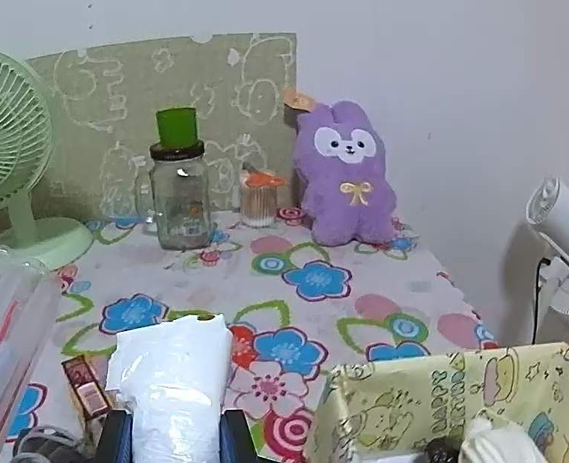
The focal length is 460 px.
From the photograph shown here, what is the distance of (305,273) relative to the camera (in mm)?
557

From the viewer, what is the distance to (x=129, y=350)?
114mm

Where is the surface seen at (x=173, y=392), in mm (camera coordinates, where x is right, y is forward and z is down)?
(-27, 106, 40)

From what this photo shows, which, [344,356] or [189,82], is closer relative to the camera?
[344,356]

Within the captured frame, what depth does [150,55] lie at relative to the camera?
2.072 ft

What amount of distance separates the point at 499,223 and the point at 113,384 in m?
0.866

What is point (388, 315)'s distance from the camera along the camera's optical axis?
0.483 metres

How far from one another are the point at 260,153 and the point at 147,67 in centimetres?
21.7

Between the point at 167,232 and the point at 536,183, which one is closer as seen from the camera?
the point at 167,232

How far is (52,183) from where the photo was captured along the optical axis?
678mm

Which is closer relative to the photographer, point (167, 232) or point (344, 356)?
point (344, 356)

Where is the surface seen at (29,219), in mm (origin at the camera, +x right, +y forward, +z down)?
(-352, 576, -27)

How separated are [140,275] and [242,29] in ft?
1.269

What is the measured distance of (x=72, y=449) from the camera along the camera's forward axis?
10.51 inches

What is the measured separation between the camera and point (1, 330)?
11.8 cm

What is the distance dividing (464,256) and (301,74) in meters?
0.456

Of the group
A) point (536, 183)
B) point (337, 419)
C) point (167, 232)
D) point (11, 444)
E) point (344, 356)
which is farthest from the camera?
point (536, 183)

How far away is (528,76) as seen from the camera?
28.46 inches

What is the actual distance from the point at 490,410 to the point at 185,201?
0.431 m

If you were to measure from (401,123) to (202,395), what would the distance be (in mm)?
696

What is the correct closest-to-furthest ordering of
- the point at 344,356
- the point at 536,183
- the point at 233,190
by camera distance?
1. the point at 344,356
2. the point at 233,190
3. the point at 536,183

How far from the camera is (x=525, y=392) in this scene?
0.961ft

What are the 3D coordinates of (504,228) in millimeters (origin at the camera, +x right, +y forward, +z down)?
(437, 841, -21)
